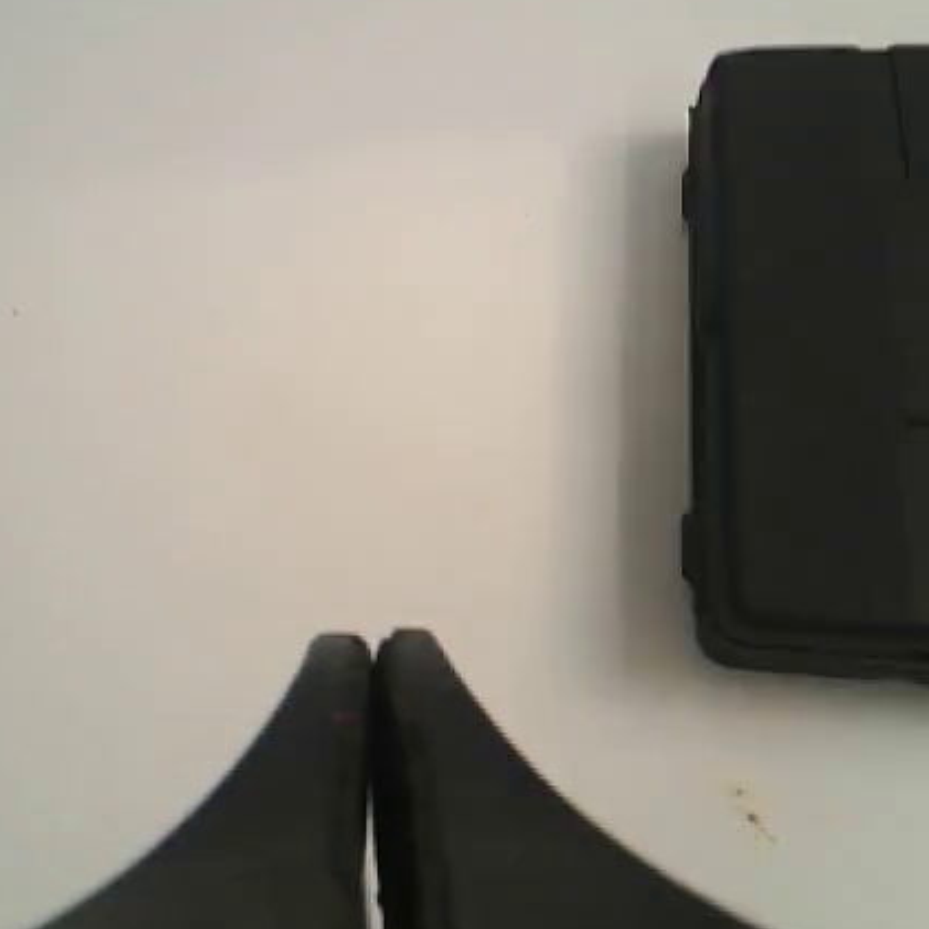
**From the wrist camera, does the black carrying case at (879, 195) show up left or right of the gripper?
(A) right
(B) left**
A

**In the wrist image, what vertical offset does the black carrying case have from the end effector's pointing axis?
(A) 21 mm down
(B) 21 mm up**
B

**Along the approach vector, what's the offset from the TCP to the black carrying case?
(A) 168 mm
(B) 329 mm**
B

